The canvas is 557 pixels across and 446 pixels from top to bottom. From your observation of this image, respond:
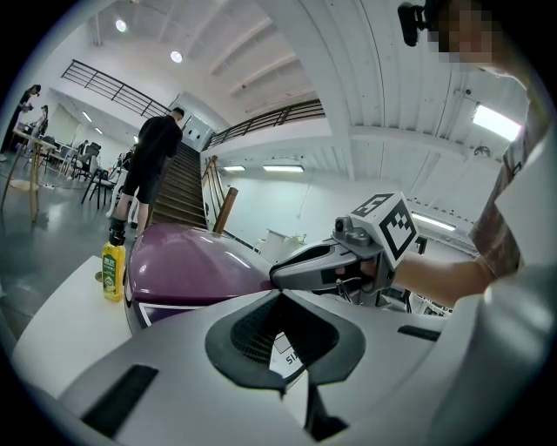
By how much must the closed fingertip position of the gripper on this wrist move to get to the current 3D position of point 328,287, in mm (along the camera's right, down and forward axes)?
(49, 18, 24)

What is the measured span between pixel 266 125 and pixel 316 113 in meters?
1.289

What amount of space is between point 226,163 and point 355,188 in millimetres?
4308

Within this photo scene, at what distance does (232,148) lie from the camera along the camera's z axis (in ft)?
10.408

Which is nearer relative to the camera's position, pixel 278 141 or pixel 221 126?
pixel 278 141

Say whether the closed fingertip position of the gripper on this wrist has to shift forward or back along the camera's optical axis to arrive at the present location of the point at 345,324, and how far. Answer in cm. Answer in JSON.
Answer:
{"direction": "back", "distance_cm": 5.3}

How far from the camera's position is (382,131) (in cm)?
126.8

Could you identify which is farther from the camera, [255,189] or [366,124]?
[255,189]

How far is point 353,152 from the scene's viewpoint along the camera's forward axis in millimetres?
1950

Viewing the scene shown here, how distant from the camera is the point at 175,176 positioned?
9.437 ft

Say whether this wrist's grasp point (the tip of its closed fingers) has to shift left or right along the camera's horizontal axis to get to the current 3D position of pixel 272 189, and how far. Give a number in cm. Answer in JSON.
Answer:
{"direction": "left", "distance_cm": 15.6}

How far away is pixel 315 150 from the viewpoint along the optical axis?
2.430m

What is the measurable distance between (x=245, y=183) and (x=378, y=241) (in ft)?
15.310

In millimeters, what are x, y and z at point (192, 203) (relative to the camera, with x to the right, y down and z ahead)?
(-2125, -534, 2920)

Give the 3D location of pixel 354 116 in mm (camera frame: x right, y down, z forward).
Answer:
(1054, -1495, 1346)

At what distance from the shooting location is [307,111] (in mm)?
2175

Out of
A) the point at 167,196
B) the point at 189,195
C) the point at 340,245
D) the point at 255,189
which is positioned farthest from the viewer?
the point at 255,189

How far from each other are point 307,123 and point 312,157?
34.12 inches

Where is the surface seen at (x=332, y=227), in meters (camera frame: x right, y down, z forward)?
(1.145, 0.064, 2.617)

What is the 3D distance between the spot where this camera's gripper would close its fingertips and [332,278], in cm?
6.0

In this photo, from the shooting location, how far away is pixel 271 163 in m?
3.566

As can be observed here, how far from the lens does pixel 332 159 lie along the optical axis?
98.96 inches

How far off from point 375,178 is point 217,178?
3828 millimetres

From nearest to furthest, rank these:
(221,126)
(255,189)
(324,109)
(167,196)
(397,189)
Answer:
(324,109), (397,189), (167,196), (255,189), (221,126)

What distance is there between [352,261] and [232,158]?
4.834m

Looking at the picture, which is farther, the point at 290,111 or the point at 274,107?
the point at 274,107

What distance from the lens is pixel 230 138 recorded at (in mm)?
3814
